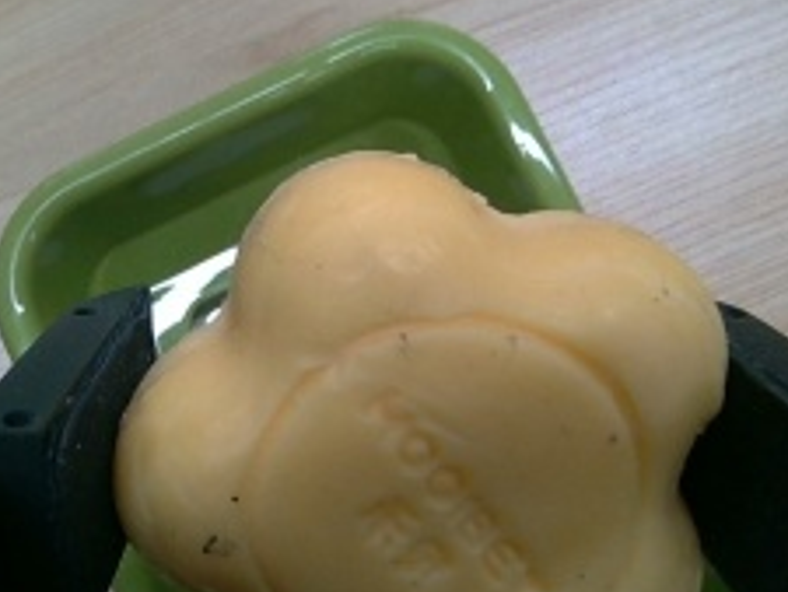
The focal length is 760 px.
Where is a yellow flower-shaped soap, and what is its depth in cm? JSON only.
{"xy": [404, 443], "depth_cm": 6.5}
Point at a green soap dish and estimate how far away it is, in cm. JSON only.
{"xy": [134, 218], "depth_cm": 14.0}
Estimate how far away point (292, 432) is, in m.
0.07
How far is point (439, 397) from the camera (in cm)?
6.4
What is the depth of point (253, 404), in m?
0.07
